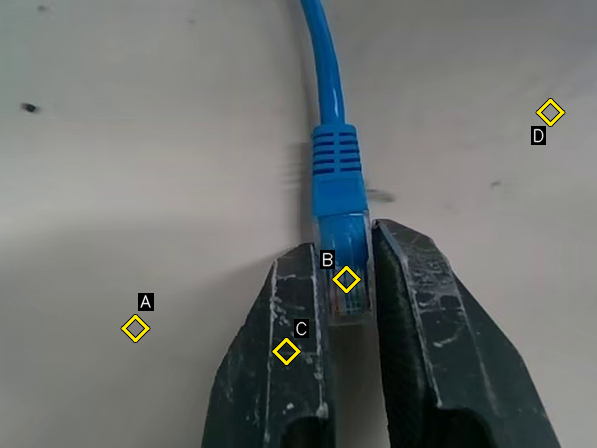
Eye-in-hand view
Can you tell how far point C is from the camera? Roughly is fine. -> 7 cm
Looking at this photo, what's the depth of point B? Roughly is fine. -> 9 cm
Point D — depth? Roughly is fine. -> 12 cm
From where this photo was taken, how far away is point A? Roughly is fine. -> 10 cm
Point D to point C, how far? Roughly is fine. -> 9 cm
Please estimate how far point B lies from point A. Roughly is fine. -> 4 cm
